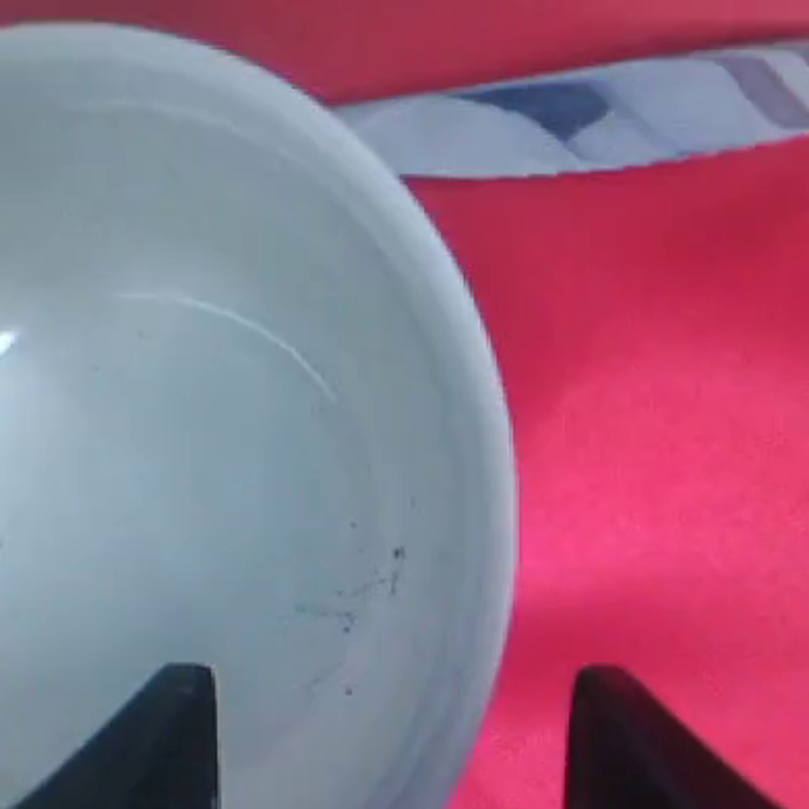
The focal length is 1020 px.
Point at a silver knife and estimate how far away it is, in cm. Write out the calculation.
Location: (640, 114)
Endpoints: (640, 58), (656, 162)
Span in pixels = sqrt((656 - 640)^2 + (162 - 58)^2) = 105 px
Real span: about 1.7 cm
Depth = focal length * real span / span in pixels = 1020 * 1.7 / 105 = 16.5 cm
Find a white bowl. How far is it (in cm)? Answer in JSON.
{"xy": [63, 476], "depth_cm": 17.2}
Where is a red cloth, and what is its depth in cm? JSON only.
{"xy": [764, 414], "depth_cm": 15.5}
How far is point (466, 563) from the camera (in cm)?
11.2
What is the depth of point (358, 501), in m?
0.157
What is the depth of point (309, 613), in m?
0.159
